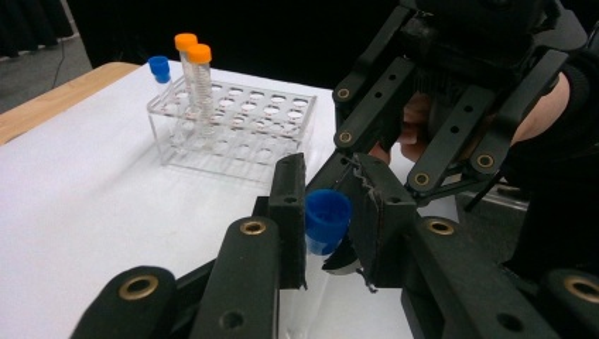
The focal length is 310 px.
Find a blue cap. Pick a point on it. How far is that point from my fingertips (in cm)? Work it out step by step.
Where the fingertips would meet: pixel (325, 190), depth ≈ 11.4 cm
Blue cap: pixel (327, 202), depth ≈ 9.1 cm
Forward = object depth - fingertip depth = 9.1 - 11.4 = -2.3 cm
Right of the fingertips ≈ -0.1 cm
Down from the fingertips ≈ 0.2 cm
Distance = sqrt(forward^2 + right^2 + down^2) = sqrt((-2.3)^2 + (-0.1)^2 + 0.2^2) = 2.3 cm
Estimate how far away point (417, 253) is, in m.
0.067
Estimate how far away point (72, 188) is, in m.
0.302
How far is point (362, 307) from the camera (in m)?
0.233
